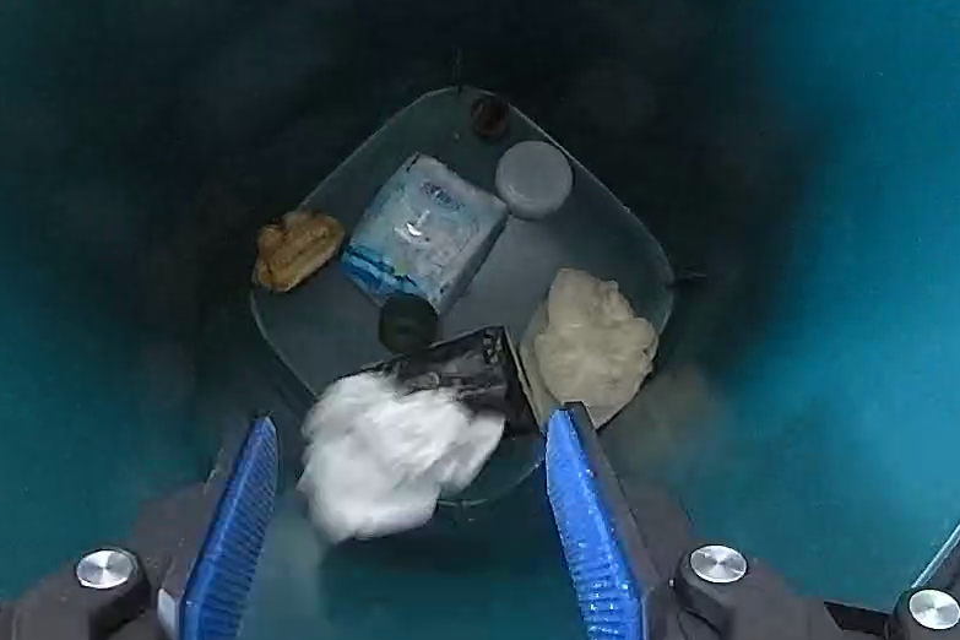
[request] To crop the grey round lid at (531, 179) out of this picture while leaving the yellowish crumpled scrap at (296, 248) in, which edge, right or left, should the crop come from?
[reply] Right
[request] If the yellowish crumpled scrap at (296, 248) stays put and the grey round lid at (531, 179) is nudged sideways toward it, is the grey round lid at (531, 179) nudged right or left?
[reply] Left
